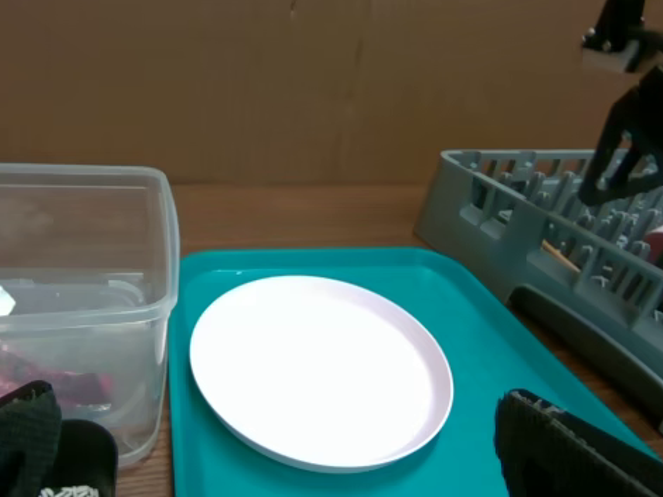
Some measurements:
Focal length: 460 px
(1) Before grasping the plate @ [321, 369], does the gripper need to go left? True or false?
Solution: false
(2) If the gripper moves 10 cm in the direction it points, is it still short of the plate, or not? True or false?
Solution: true
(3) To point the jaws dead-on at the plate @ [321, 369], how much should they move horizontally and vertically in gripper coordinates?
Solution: 3.1 cm right, then 15.7 cm down
